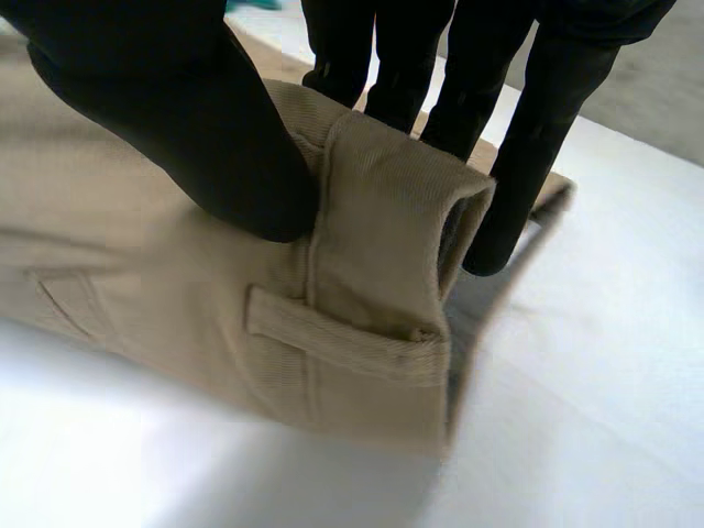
- Judge whether the worktop at pixel (572, 418) lies more than 0.1 m away from the camera. (Y/N)
- Y
- Could you check which is nearer to the camera, the point at (535, 441) or the point at (617, 120)?
- The point at (535, 441), I think.
- Could you estimate how far the point at (32, 381) is from the camera?
- The camera is 0.167 m from the point at (32, 381).
- quick q: the point at (543, 498) under 0.3 m from the cam? (Y/N)
- Y
- So how far away from us is the point at (686, 493) in this picture?
- It's about 0.177 m away.
- Let me know the depth of the point at (92, 428).
- It's 0.159 m away.
- The point at (400, 490) — depth?
- The point at (400, 490) sits about 0.160 m away.
